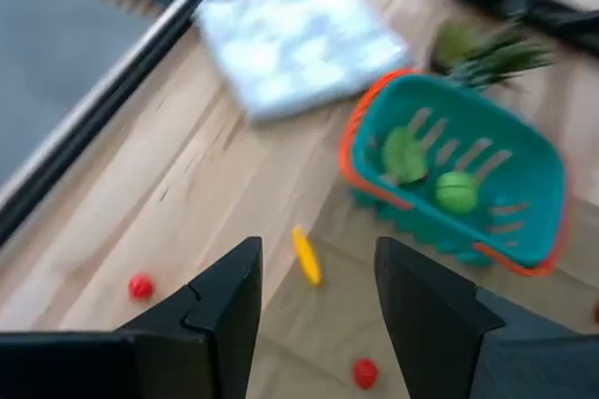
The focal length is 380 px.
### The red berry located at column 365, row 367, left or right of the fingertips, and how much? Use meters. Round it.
Just about 0.06m right.

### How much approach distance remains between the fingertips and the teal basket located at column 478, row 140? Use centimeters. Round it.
About 36cm.

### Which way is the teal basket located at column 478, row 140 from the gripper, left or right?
Right.

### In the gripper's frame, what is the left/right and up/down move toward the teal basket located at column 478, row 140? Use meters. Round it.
The gripper should go 0.22m right and 0.04m down.

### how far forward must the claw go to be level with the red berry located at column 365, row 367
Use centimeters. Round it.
Around 20cm forward.

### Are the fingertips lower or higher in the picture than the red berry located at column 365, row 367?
The fingertips are higher in the picture.

